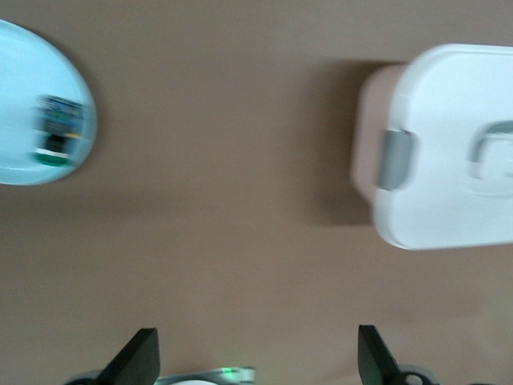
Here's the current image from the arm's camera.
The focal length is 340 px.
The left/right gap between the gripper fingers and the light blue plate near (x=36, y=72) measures 27.5 cm to the left.
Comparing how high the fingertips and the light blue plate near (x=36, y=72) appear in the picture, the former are lower.
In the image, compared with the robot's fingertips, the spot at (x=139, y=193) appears higher.
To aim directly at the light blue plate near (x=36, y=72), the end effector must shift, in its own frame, up.
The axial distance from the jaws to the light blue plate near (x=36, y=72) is 24.1 cm.
